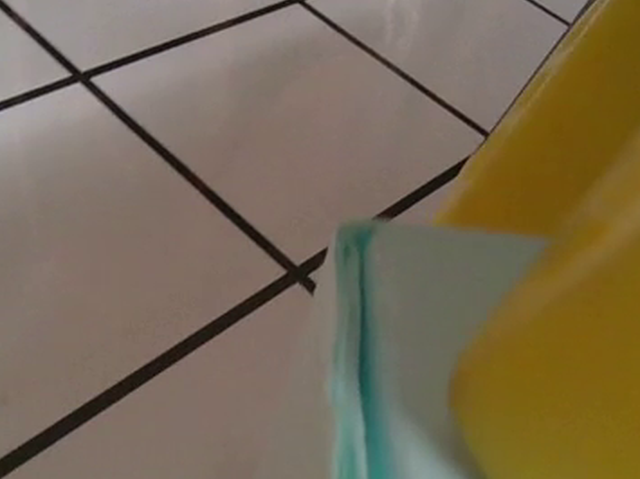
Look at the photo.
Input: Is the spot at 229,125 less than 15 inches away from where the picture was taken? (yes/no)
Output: Yes
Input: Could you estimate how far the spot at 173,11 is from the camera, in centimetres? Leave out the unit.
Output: 26.5
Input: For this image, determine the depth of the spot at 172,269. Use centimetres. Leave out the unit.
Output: 18.5
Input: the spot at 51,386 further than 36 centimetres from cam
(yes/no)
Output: No
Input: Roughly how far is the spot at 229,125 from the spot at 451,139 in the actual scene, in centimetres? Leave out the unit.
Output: 7.6
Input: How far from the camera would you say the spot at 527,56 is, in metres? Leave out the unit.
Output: 0.297
